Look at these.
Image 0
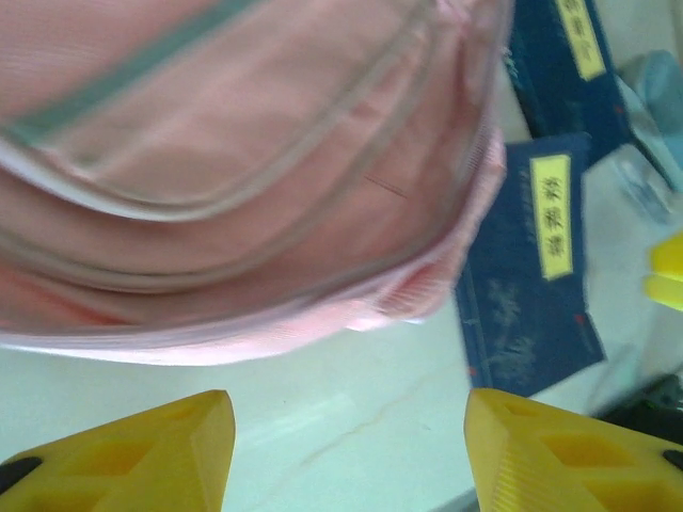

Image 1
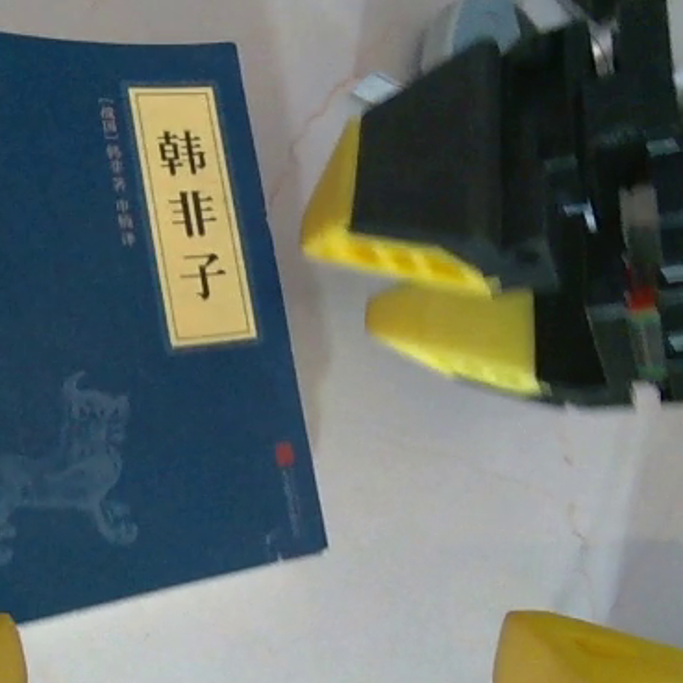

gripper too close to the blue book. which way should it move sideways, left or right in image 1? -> right
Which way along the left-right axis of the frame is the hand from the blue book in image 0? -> left
